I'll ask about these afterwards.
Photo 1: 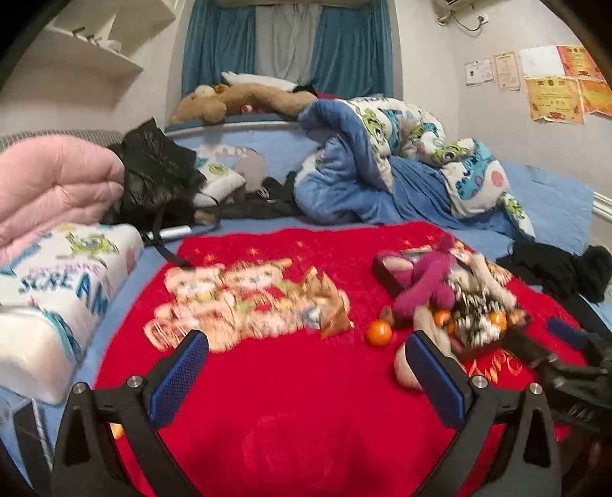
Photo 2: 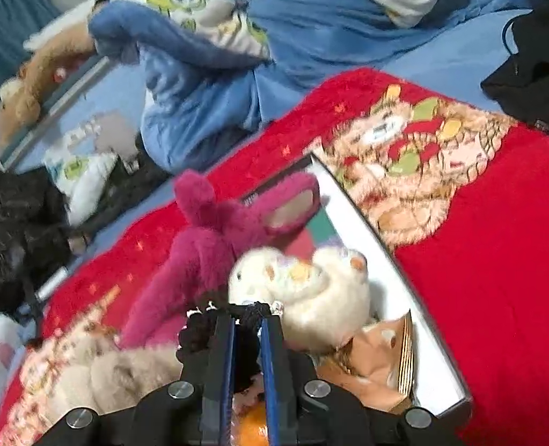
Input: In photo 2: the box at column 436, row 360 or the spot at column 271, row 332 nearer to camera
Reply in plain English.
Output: Should be the spot at column 271, row 332.
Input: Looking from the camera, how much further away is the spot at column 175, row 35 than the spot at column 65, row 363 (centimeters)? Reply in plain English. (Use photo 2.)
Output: About 21.9 cm.
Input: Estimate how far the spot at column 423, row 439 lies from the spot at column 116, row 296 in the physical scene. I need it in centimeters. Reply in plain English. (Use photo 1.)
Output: Best guess: 59.6 cm.
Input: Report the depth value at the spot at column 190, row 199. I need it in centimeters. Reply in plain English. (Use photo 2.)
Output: Roughly 25.6 cm from the viewpoint.
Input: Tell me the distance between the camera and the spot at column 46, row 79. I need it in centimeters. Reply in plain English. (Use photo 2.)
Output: Around 102.2 cm.
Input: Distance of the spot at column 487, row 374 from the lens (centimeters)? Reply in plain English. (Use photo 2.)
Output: Close to 13.4 cm.
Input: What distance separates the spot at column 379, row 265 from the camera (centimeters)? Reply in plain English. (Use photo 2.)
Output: 23.4 cm or so.
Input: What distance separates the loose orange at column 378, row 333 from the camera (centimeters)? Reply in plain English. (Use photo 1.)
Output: Roughly 30.5 cm.
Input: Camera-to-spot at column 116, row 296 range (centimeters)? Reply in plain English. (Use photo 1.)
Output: Roughly 39.0 cm.
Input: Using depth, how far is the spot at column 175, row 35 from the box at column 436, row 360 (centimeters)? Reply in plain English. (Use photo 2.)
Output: Best guess: 76.5 cm.
